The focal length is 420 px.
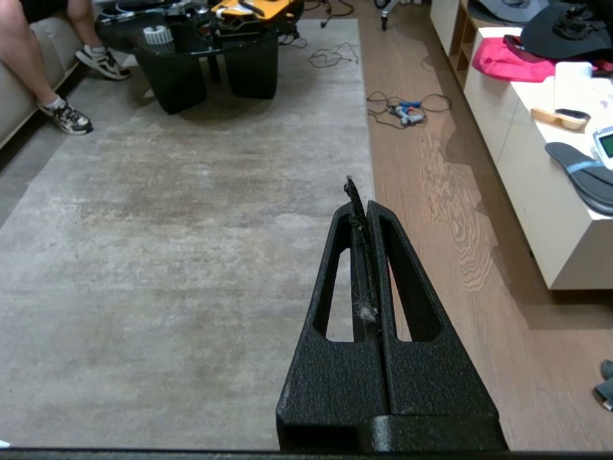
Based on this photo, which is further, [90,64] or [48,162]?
[90,64]

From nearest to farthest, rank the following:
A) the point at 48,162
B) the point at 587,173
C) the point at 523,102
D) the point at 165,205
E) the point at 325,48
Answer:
the point at 587,173 → the point at 523,102 → the point at 165,205 → the point at 48,162 → the point at 325,48

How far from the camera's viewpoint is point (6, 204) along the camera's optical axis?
171.7cm

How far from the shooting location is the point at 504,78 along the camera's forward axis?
1.436m

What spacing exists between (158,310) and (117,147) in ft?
3.165

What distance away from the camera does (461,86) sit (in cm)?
200.7

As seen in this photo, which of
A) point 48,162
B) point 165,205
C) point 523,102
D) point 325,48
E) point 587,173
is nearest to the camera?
point 587,173

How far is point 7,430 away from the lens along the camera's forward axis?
110.9 centimetres

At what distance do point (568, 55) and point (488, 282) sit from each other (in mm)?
862

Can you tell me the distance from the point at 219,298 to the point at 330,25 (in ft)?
7.326

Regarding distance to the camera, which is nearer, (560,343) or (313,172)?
(560,343)

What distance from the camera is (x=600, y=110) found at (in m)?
1.253

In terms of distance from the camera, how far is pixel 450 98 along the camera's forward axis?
2.137 metres

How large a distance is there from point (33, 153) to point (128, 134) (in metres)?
0.416

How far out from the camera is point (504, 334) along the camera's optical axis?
1.204 meters

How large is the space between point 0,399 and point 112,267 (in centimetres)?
47.7

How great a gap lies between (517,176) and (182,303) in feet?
3.902

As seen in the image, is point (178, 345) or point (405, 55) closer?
point (178, 345)

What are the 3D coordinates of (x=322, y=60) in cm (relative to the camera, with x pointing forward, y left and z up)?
(247.9, -9.3, 100.6)

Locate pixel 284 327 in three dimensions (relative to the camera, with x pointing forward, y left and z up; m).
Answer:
(1.266, 0.067, -0.298)

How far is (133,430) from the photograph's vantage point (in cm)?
108.7

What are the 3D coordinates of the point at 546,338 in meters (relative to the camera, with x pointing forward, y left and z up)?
(1.188, -0.713, -0.323)

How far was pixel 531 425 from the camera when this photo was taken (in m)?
1.024
